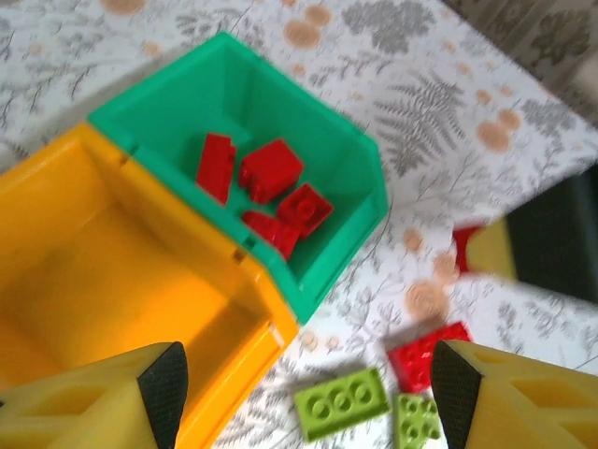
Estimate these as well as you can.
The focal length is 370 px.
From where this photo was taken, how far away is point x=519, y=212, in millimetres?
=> Close to 165mm.
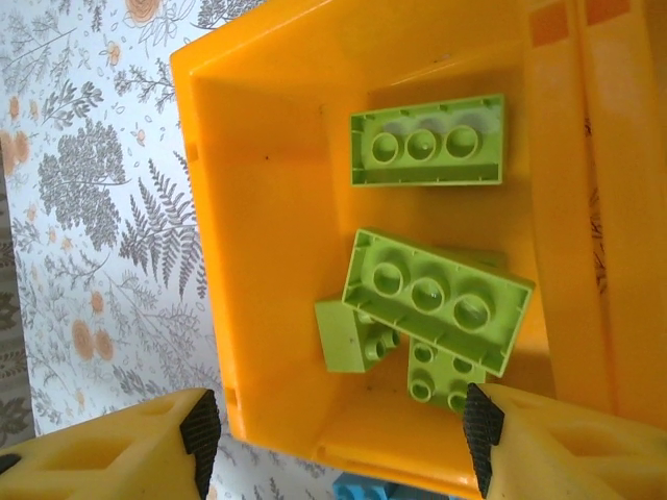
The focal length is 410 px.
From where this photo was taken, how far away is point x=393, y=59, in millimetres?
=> Close to 150mm.
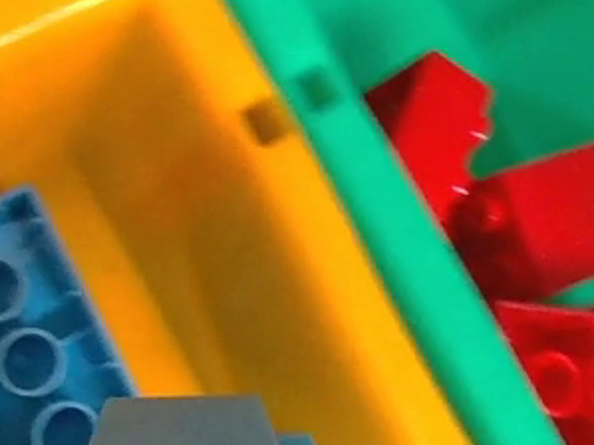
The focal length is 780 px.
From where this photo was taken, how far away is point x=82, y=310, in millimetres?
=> Close to 150mm.
